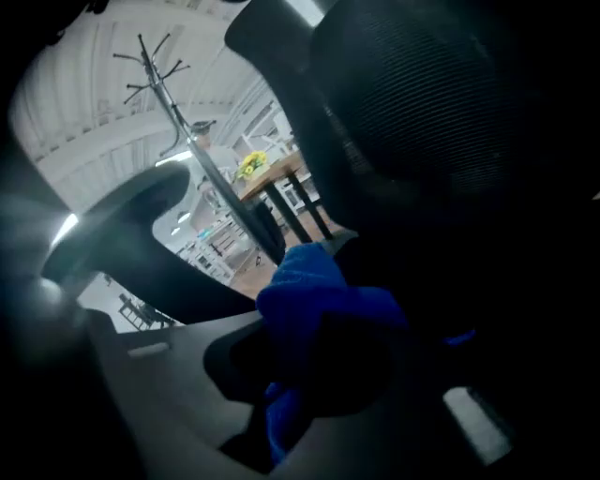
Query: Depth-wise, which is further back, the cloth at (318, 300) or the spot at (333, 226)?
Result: The spot at (333, 226) sits farther back.
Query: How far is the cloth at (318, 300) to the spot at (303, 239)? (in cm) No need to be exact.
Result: approx 86 centimeters
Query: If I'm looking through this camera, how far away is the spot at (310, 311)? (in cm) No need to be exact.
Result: About 8 centimeters.
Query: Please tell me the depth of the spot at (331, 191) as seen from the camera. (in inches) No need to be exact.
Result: The camera is 7 inches from the spot at (331, 191).
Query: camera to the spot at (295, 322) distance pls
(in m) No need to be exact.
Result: It's 0.08 meters away.
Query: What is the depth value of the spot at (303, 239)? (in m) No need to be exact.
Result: Around 0.94 meters.
